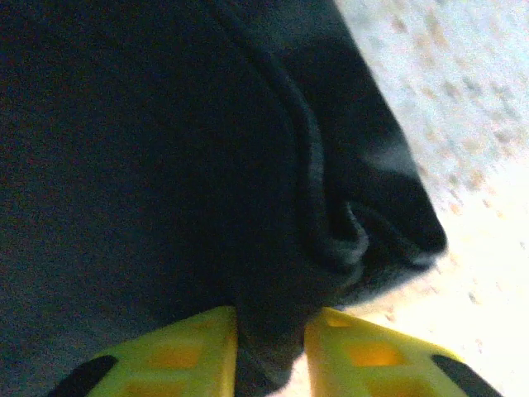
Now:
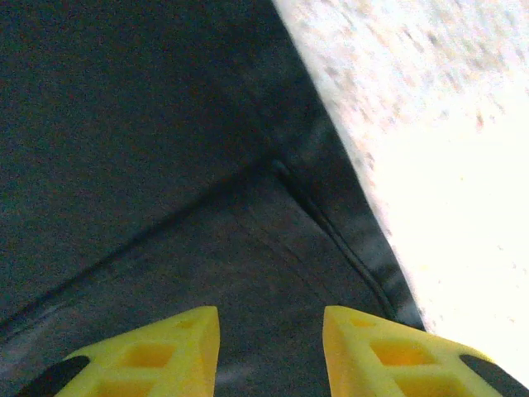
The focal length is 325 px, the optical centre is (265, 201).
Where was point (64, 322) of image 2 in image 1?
out of view
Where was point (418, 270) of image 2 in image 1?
out of view
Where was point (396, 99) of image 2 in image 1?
[516, 279]
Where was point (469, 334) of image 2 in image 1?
out of view
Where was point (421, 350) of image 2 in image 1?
on the gripper
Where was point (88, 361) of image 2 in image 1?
on the gripper
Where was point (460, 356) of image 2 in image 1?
on the gripper
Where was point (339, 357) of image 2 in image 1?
on the gripper
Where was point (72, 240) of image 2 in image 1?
out of view
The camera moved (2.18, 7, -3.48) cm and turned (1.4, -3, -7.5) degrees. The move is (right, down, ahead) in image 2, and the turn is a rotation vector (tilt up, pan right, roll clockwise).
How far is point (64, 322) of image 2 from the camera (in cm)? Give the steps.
In image 1: out of view, so can't triangulate
Estimated depth ≈ 17.4 cm
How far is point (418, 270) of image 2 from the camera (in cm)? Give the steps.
In image 1: out of view, so can't triangulate
Estimated depth ≈ 13.9 cm
